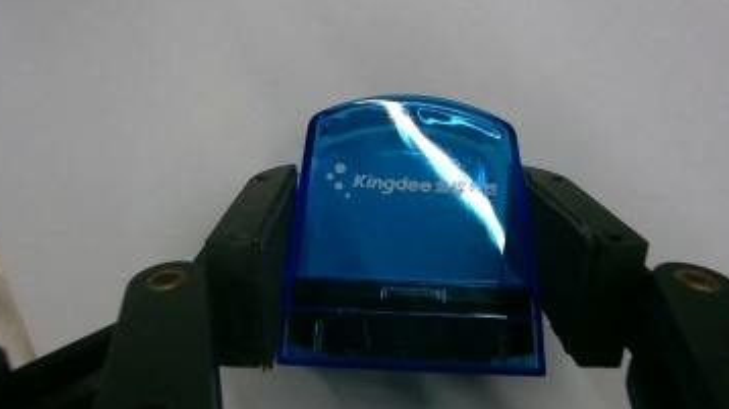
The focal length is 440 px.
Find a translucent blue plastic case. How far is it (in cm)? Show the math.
Position in the image: (412, 294)
Edge pixels: (411, 369), (421, 97)
Span in pixels = sqrt((421 - 411)**2 + (369 - 97)**2) = 272 px
True span ~ 5.1 cm
Distance = focal length * true span / span in pixels = 440 * 5.1 / 272 = 8.2 cm
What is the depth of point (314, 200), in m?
0.084
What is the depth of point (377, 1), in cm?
13.8
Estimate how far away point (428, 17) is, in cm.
13.6
